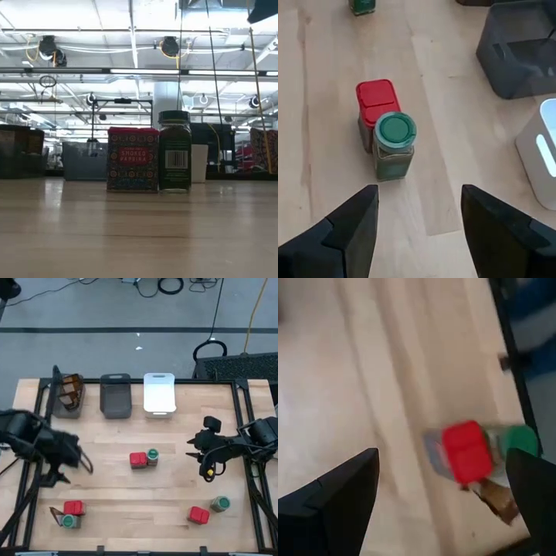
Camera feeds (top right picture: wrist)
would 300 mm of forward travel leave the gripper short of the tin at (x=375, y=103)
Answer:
no
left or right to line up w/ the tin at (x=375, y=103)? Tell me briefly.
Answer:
From the hand's current position, the tin at (x=375, y=103) is to the left.
